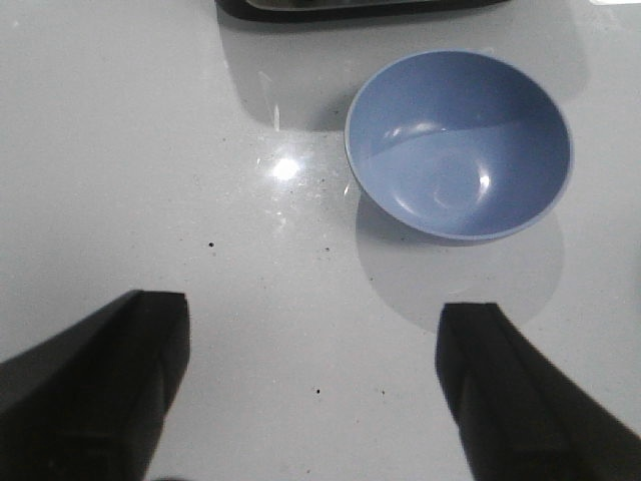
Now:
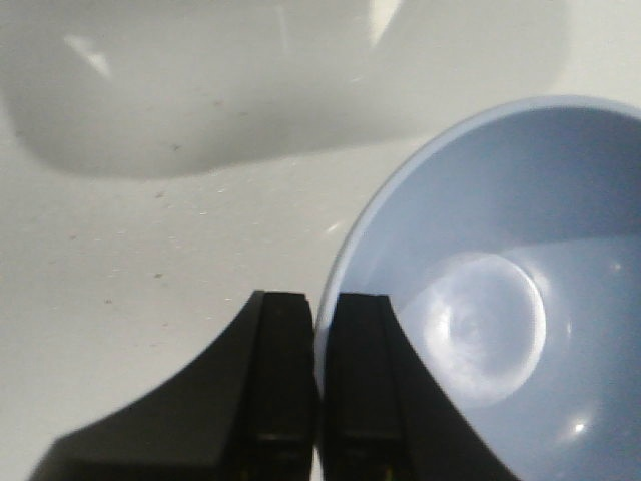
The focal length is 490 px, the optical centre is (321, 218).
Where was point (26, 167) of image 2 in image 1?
[258, 114]
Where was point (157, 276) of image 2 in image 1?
[330, 179]
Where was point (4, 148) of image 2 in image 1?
[247, 104]
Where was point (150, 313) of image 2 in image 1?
[324, 201]
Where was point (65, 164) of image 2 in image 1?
[281, 114]
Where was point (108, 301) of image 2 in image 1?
[298, 191]
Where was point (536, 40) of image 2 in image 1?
[591, 63]
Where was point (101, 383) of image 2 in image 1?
[289, 239]
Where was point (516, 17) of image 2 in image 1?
[576, 49]
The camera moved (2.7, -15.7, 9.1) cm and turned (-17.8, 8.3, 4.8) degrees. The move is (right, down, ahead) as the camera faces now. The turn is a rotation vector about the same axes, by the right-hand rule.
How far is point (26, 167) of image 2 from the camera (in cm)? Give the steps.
Same point in image 1: (258, 114)
Lens distortion: small
Corrected for the turn = (258, 114) rotated by (17.8, -8.3, -4.8) degrees = (153, -59)
Shift in y = -59 - 167 = -226 px
Pixels from centre = -59 - 218 = -277 px
Depth = (focal length * move down - pixels from centre * move ahead) / shift = (490 * (-15.7) - (-277) * 9.1) / (-226) = (-7693 - (-2520.7)) / (-226) = -5172.3 / (-226) = 22.9 cm
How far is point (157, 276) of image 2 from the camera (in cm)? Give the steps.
Same point in image 1: (330, 179)
Lens distortion: small
Corrected for the turn = (330, 179) rotated by (17.8, -8.3, -4.8) degrees = (246, 18)
Shift in y = 18 - 276 = -258 px
Pixels from centre = 18 - 218 = -200 px
Depth = (focal length * move down - pixels from centre * move ahead) / shift = (490 * (-15.7) - (-200) * 9.1) / (-258) = (-7693 - (-1820)) / (-258) = -5873 / (-258) = 22.8 cm
